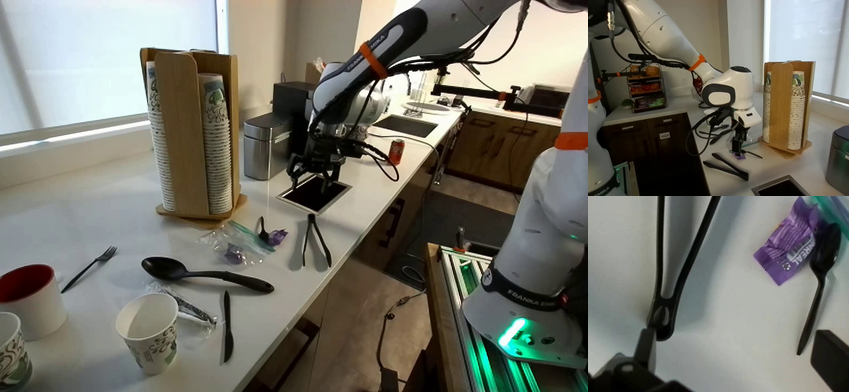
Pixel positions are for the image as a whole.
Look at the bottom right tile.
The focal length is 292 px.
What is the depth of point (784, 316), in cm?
30.3
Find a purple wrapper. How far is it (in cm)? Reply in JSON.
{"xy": [789, 244], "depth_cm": 26.7}
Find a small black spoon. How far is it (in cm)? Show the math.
Location: (824, 251)
Endpoints: (799, 354), (832, 223)
Size in the image = sqrt((832 - 799)^2 + (354 - 223)^2) = 135 px
True size ≈ 13.7 cm
Depth = focal length * true size / size in the image = 292 * 13.7 / 135 = 29.6 cm
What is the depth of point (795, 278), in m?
0.292
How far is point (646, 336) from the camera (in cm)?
14.5
